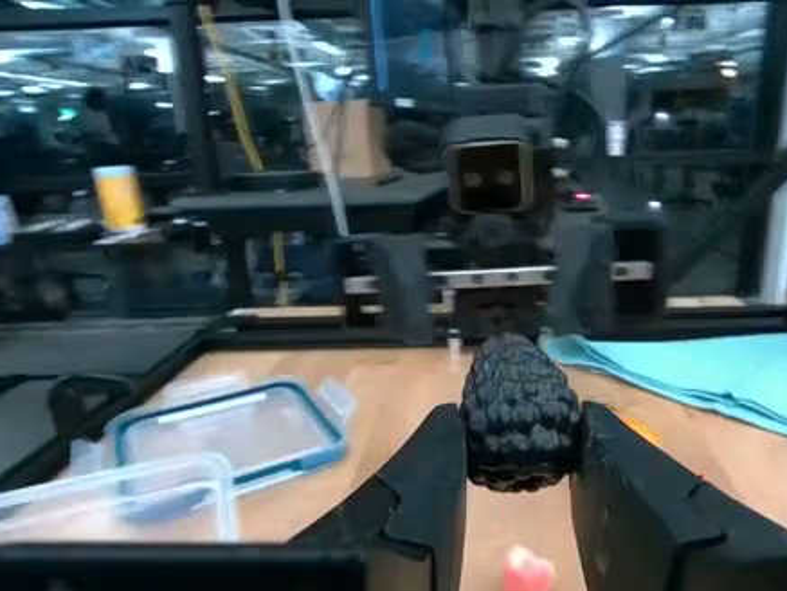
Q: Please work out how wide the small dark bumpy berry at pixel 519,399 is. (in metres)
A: 0.020
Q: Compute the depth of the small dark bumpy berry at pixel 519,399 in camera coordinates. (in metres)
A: 0.096
